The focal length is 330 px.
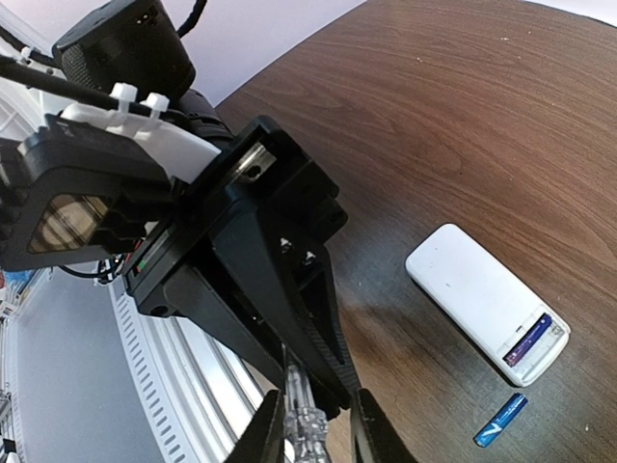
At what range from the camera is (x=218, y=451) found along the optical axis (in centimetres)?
22.6

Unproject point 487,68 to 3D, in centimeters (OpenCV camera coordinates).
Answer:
(22.3, -20.7, 34.4)

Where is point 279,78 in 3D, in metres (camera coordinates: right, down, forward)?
(-0.058, -0.257, 0.516)

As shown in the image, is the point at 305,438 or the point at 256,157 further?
the point at 256,157

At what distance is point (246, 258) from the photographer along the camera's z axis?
4.19 inches

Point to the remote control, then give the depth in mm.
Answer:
[471, 284], 212 mm

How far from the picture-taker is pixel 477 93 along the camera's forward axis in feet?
1.075

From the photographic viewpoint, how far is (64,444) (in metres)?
0.283

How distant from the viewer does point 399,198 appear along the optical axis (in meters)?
0.295

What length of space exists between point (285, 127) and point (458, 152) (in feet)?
0.757

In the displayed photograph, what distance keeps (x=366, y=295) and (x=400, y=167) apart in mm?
135

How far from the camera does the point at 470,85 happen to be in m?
0.337

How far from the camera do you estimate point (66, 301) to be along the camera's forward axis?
1.430 feet

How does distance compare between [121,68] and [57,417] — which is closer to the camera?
[121,68]

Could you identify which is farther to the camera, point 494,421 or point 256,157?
point 494,421

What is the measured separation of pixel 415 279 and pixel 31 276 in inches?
31.86

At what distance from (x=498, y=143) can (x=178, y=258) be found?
11.93 inches

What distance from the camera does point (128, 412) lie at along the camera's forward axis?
0.278m
